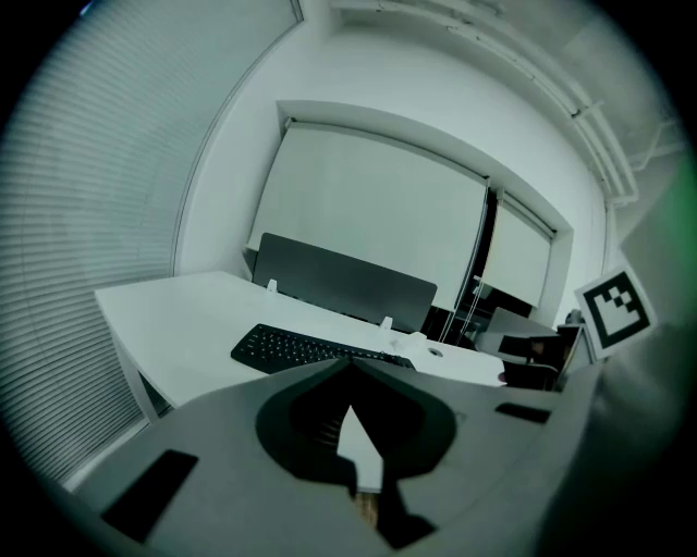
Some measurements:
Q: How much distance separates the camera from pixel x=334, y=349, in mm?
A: Approximately 402 mm
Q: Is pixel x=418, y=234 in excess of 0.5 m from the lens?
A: Yes
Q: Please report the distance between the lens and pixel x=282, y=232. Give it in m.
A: Approximately 0.864 m
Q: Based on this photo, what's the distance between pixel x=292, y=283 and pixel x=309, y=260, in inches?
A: Approximately 5.1 in
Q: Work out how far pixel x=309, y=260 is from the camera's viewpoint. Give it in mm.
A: Approximately 675 mm
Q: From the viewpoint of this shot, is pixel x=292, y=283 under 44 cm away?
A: No
